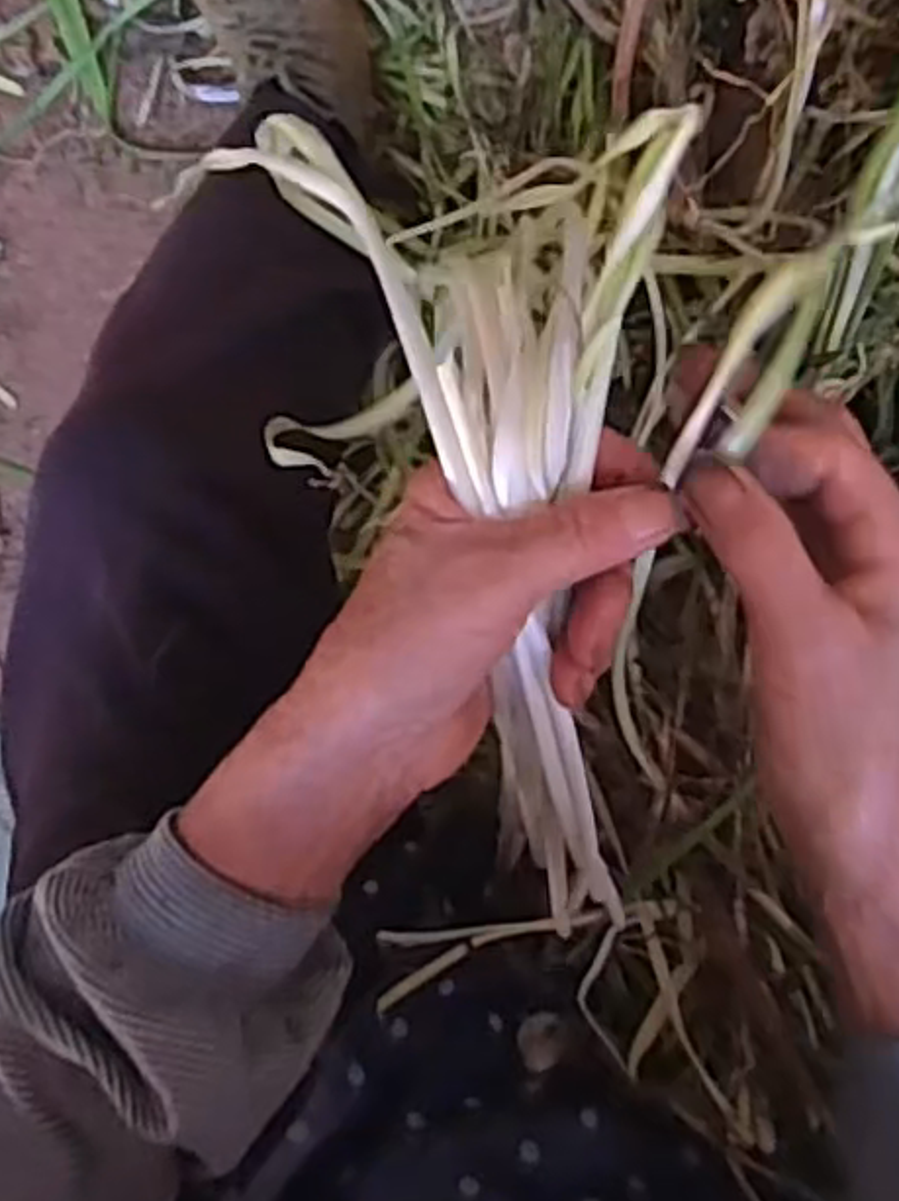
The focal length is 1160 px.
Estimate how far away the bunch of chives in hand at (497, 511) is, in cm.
32.7
